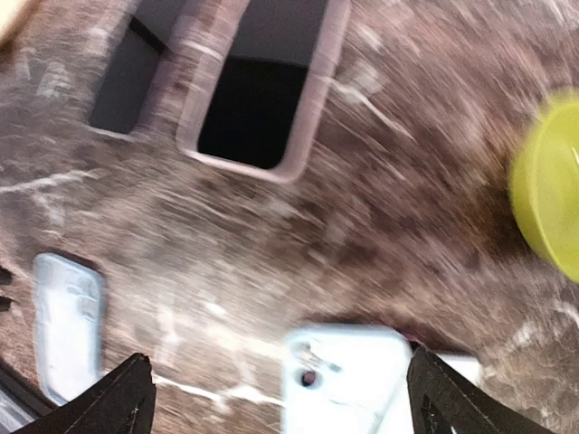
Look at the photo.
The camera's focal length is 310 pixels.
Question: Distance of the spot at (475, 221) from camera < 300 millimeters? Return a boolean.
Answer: True

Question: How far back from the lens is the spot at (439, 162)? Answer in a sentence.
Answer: The spot at (439, 162) sits about 183 millimeters away.

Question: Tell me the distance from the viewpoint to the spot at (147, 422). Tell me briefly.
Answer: Approximately 85 millimeters.

